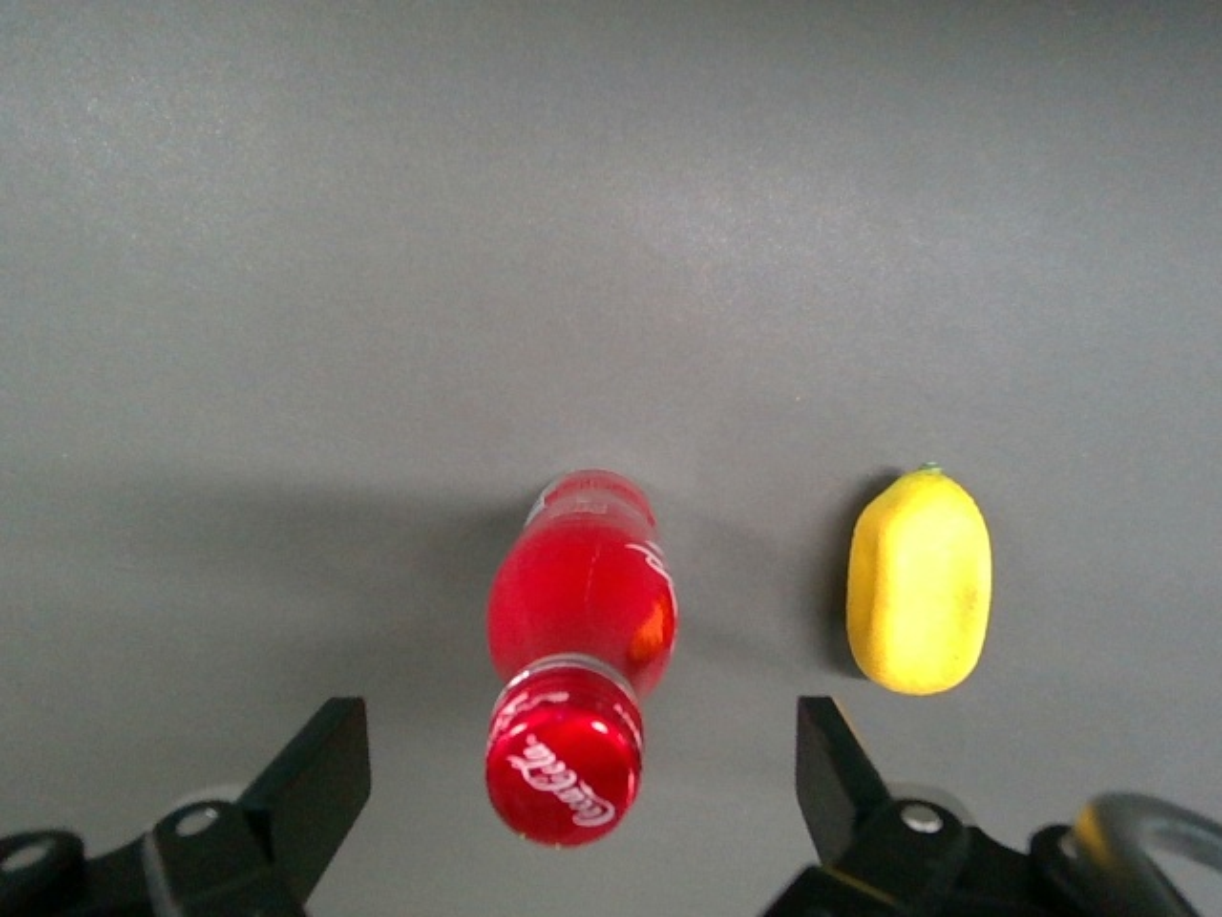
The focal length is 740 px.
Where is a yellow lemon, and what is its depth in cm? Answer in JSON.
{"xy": [919, 554], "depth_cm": 26.9}
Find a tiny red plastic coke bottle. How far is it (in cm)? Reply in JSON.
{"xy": [583, 616], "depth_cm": 16.0}
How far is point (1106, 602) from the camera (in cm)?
31.9
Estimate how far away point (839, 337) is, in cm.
30.1
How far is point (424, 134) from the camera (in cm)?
28.6
